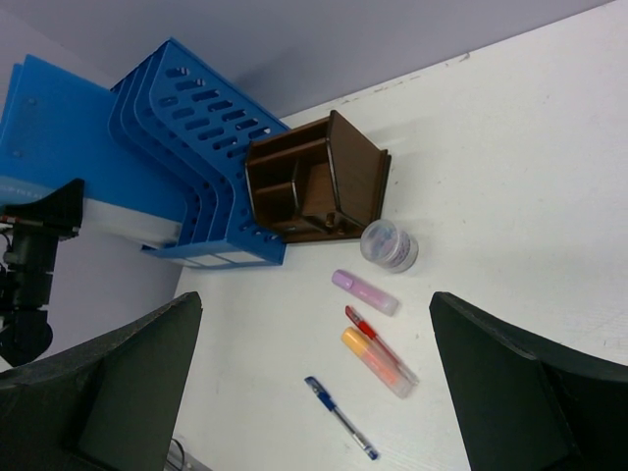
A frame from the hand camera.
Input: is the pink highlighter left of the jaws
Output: no
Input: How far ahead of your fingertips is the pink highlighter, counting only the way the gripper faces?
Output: around 219 millimetres
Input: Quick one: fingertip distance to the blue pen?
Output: around 426 millimetres
